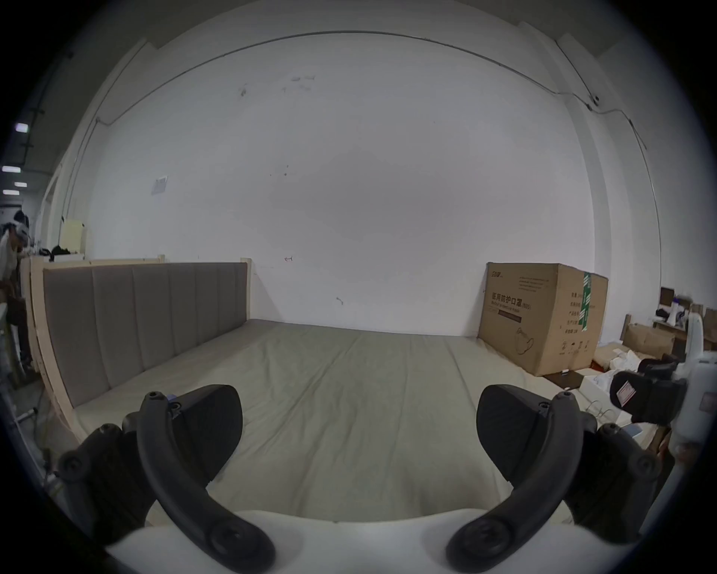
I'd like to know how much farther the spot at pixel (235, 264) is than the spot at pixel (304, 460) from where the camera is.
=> about 0.72 metres
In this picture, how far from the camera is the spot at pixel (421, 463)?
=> about 0.32 metres
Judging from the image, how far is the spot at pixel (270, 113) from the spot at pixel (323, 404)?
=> about 1.80 metres
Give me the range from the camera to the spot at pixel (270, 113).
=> about 1.12 metres
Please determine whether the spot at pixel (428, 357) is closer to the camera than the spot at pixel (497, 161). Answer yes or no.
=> yes
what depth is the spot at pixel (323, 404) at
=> about 0.51 metres
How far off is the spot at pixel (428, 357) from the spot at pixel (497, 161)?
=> about 1.40 metres
